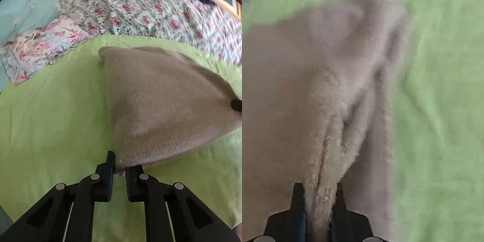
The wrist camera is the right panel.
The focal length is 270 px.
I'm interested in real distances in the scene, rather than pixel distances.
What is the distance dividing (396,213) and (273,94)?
0.137m

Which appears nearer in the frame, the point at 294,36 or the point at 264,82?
the point at 264,82

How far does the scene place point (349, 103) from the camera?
179 millimetres

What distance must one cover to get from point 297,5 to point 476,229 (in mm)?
408

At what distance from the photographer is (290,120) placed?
0.198m

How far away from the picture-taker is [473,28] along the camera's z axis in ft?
0.799

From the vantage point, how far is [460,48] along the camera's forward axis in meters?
0.236

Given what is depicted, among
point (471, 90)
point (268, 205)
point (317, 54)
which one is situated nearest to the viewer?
point (268, 205)

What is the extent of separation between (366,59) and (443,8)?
13.3 centimetres

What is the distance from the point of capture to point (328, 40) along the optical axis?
0.239 metres

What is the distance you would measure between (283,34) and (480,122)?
8.75 inches

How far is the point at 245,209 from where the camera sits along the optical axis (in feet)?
0.575

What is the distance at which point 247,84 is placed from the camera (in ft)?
0.787

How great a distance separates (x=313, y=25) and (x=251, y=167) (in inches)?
6.06

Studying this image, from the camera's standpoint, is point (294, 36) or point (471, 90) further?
point (294, 36)

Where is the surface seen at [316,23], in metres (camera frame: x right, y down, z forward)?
(-0.045, -0.098, 0.259)

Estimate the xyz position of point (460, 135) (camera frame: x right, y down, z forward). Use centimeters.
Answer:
(7.1, 1.0, 19.0)

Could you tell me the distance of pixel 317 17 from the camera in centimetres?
26.4

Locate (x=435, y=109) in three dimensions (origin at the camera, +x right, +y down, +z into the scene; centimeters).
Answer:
(5.7, -0.9, 20.9)

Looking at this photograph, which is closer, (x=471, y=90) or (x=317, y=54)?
(x=471, y=90)

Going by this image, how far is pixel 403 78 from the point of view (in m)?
0.236

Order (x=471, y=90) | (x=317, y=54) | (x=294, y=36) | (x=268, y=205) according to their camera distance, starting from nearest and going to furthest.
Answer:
(x=268, y=205)
(x=471, y=90)
(x=317, y=54)
(x=294, y=36)

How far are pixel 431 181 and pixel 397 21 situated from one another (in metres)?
0.147
